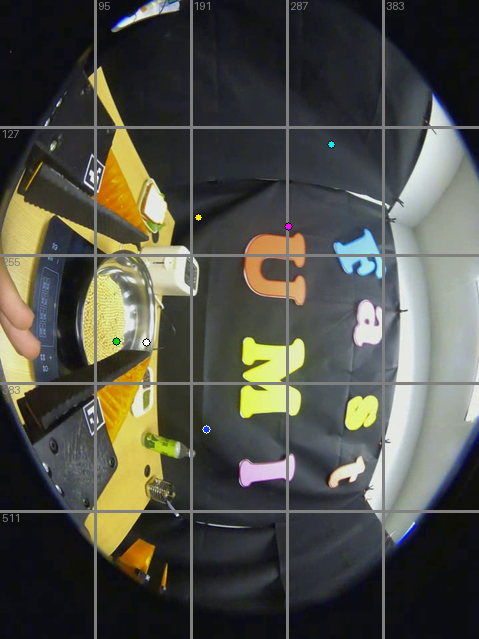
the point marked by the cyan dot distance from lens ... 60.3 cm
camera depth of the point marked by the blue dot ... 80.1 cm
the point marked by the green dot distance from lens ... 38.1 cm
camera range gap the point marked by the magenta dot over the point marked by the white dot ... 41.2 cm
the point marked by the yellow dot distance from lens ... 85.6 cm
